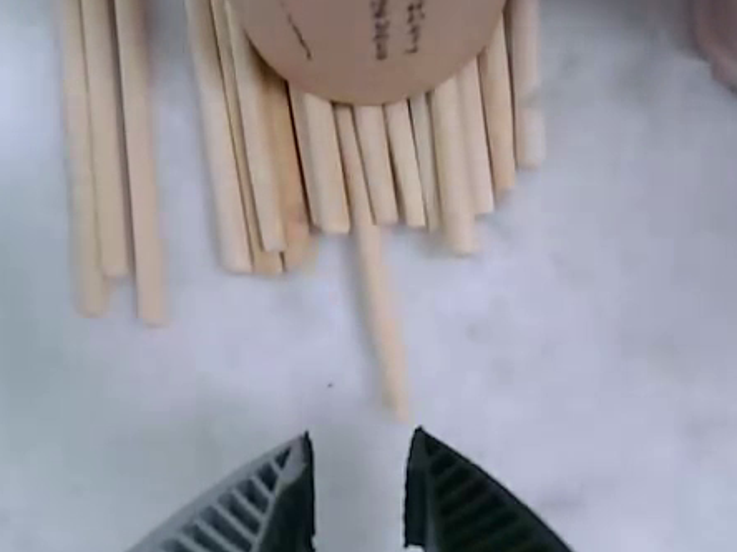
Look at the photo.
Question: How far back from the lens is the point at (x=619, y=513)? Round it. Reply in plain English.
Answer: The point at (x=619, y=513) is at a depth of 18 cm.

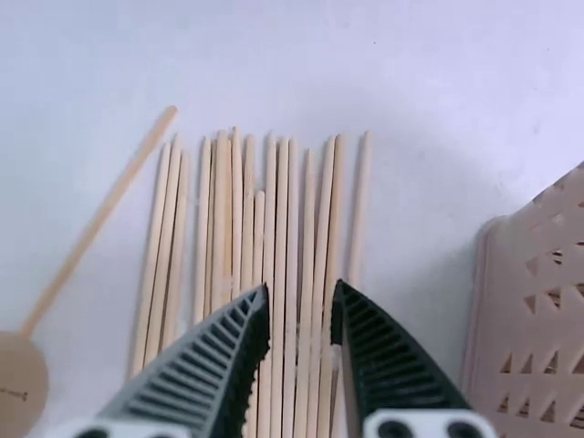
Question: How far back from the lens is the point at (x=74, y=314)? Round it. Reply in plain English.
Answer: The point at (x=74, y=314) is at a depth of 21 cm.

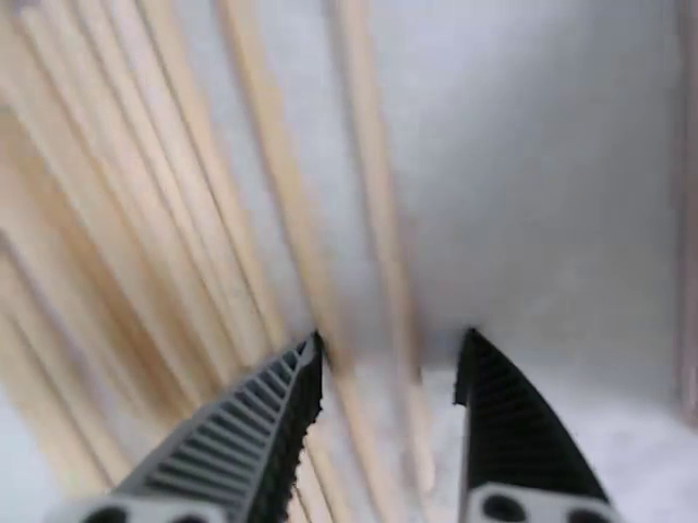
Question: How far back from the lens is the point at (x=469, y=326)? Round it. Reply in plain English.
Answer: The point at (x=469, y=326) is at a depth of 13 cm.

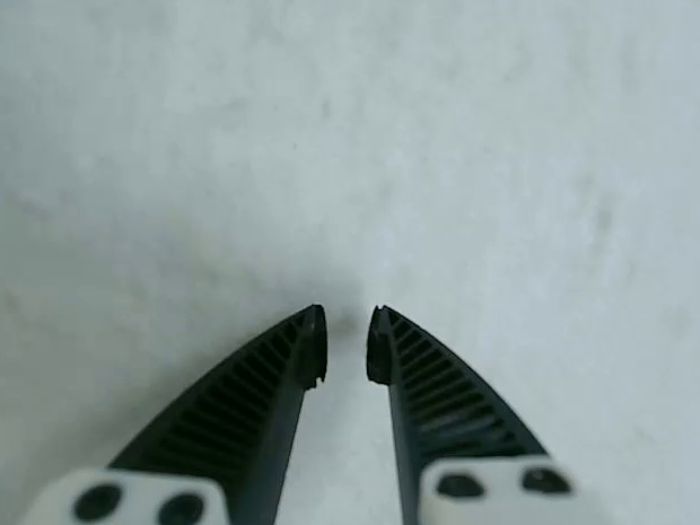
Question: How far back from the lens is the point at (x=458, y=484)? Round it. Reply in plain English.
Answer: The point at (x=458, y=484) is at a depth of 8 cm.

